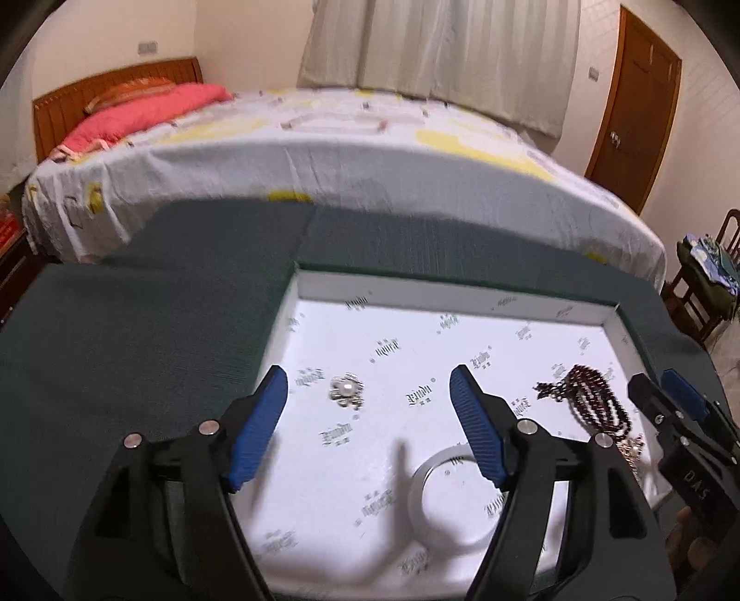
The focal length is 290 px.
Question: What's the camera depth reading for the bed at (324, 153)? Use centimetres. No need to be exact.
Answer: 39cm

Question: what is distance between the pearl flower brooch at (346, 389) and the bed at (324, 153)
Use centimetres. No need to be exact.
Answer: 36cm

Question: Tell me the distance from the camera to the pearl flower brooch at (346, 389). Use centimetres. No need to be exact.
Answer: 18cm

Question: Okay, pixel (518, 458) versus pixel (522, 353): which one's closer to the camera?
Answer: Pixel (518, 458)

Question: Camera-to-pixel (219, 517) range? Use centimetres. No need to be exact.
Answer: 4cm

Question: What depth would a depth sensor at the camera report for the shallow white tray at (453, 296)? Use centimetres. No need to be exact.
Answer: 22cm

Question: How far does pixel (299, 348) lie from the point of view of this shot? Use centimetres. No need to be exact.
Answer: 20cm

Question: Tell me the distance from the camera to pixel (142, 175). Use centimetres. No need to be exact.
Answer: 41cm

